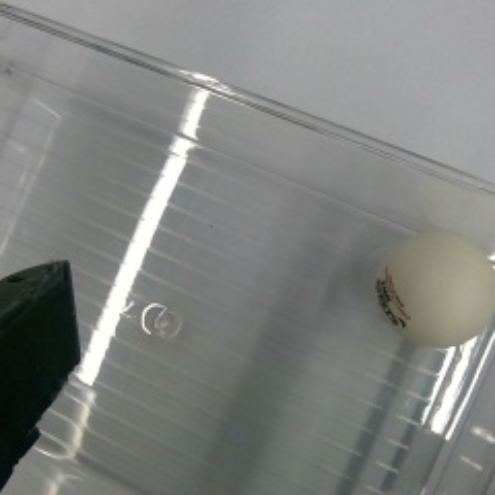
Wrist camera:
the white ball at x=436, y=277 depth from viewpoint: 14 cm.
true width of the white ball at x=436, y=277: 4 cm.
